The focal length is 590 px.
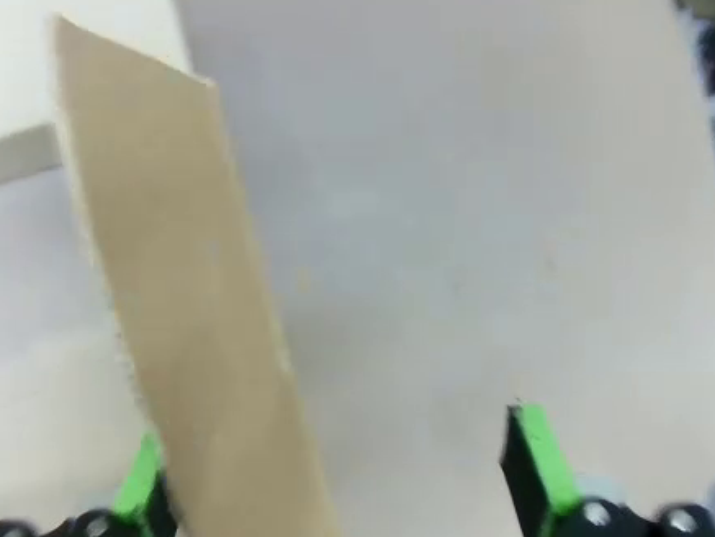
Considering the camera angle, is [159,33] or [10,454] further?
[10,454]

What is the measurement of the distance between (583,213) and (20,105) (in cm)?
36.9

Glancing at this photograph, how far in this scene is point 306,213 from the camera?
0.350 metres

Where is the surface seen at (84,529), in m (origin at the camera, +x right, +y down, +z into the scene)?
(-0.051, 0.050, 0.096)

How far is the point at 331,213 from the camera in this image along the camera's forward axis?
35.5cm

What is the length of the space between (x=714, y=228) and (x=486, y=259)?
0.823 ft

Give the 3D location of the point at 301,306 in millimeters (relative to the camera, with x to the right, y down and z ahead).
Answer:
(-33, 23, 351)

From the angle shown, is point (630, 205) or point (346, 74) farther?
point (630, 205)

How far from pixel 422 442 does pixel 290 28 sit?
0.918 ft

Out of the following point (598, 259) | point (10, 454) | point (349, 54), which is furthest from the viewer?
point (598, 259)

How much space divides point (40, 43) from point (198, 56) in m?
0.122

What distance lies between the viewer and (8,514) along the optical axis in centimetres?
29.8

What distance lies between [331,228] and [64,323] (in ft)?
0.550

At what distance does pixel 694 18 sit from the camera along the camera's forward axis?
1.327 m

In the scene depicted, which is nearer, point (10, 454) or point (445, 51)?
point (10, 454)

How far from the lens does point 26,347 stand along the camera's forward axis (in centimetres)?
30.0

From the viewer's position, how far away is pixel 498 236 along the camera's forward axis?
15.40 inches

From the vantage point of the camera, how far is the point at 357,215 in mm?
360

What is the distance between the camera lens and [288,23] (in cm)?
34.2

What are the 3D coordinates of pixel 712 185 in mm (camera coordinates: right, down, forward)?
(322, -72, 465)

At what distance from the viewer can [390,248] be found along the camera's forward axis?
0.368m

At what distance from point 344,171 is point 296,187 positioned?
0.031 meters

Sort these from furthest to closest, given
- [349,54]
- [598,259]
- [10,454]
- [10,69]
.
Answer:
[598,259], [349,54], [10,454], [10,69]
